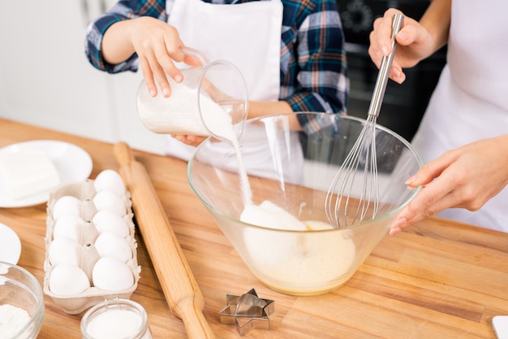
Question: Pixel x=175, y=218 is how far from the cardboard egg carton at pixel x=87, y=249, in millimeters?
Answer: 184 millimeters

Question: How far are the star-shaped cookie cutter at pixel x=247, y=312 and the glass measuring cup at pixel x=198, y=102 from each other, in millimeters?
Answer: 254 millimeters

Question: How much further away from here is the clear glass mixing bowl at pixel x=298, y=195 than the star-shaped cookie cutter at pixel x=247, y=312, in millimeters?
Answer: 201 millimeters

Question: Can you estimate how far the white egg at pixel x=68, y=280 is from the clear glass mixing bowl at pixel x=298, y=195, in millimeters?
Answer: 350 millimeters

Question: what depth is the glass measuring cup at pixel x=198, y=102 at
(Unit: millimeters)
Answer: 971 millimeters

